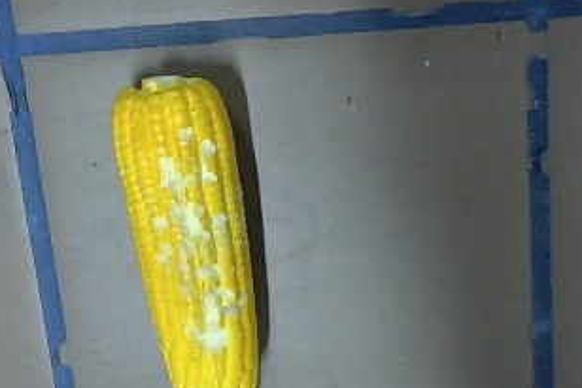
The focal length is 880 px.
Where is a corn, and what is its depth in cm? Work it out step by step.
Location: (174, 142)
Edge pixels: (142, 276), (248, 255)
Size in pixels = sqrt((248 - 142)**2 + (276 - 255)**2) = 108 px
Real size ~ 4.7 cm
Depth = focal length * real size / size in pixels = 880 * 4.7 / 108 = 38.3 cm
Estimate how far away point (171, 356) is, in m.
0.394
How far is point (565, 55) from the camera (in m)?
0.397
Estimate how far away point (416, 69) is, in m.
0.398
